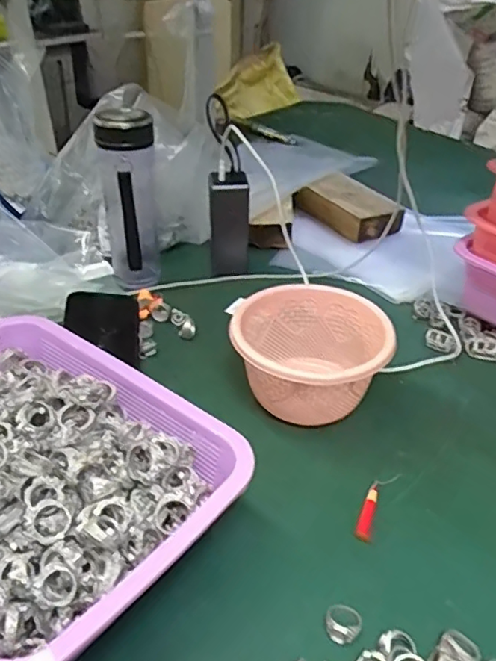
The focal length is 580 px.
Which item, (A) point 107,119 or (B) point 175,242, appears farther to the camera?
(B) point 175,242

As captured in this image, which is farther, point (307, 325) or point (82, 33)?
point (82, 33)

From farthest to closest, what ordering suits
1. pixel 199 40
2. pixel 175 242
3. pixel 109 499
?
1. pixel 199 40
2. pixel 175 242
3. pixel 109 499

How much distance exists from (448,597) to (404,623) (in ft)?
0.145

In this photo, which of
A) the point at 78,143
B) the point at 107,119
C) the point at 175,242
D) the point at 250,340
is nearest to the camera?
the point at 250,340

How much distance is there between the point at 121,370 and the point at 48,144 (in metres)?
0.547

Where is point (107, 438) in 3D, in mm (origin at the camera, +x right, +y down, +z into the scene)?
(-108, 82, 446)

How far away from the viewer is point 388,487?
500 millimetres

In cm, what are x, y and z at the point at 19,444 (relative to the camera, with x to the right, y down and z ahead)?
(-17.0, 8.5, 43.1)

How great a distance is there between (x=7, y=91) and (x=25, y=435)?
691 millimetres

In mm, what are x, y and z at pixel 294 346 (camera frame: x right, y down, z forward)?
(51, 17, 637)

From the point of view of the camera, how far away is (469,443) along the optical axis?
1.802 feet

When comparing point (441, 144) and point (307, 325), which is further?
point (441, 144)

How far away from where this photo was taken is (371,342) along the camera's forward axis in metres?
0.597

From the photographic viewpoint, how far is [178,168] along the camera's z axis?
78.1 centimetres

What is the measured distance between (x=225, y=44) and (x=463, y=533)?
257.6cm

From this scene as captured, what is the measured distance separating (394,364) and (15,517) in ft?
1.368

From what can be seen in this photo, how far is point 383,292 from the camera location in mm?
767

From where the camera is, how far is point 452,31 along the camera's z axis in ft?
6.141

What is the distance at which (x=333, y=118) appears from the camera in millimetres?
1457

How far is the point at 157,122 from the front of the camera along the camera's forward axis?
30.76 inches

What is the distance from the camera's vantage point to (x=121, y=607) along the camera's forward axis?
0.327m

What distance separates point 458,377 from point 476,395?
0.102 feet
